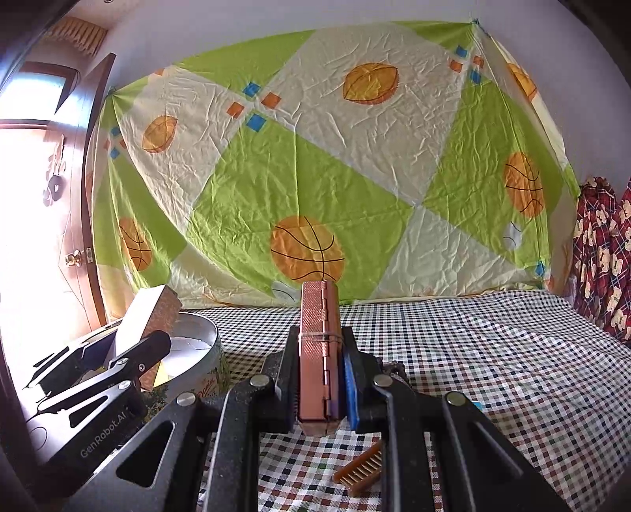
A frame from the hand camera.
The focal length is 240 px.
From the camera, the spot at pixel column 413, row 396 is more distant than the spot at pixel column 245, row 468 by 1 in.
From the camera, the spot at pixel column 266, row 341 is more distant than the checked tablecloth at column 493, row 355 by 6 in.
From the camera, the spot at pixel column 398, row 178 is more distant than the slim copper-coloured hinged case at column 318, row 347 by 14 in.
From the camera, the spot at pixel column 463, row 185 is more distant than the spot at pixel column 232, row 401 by 14 in.
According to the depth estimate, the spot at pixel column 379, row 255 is 19 in from the camera.
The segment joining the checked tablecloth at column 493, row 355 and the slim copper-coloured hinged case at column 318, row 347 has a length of 12 in.
